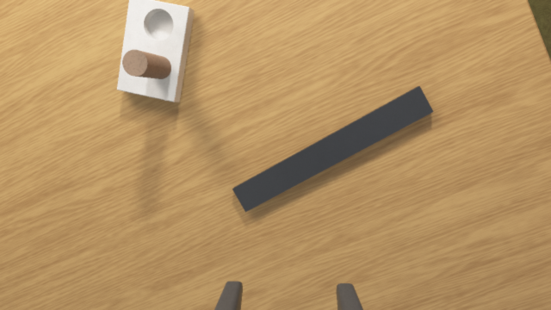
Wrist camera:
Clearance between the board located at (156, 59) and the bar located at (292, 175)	0.091 metres
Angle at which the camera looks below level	80°
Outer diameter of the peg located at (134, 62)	0.020 metres
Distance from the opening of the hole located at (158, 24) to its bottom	0.010 metres
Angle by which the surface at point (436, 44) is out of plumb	90°
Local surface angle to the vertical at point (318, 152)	90°
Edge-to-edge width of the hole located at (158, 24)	0.026 metres
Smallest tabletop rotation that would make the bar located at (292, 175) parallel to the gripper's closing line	30°
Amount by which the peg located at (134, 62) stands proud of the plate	0.048 metres
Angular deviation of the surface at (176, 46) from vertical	90°
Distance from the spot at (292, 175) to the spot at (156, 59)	0.147 metres
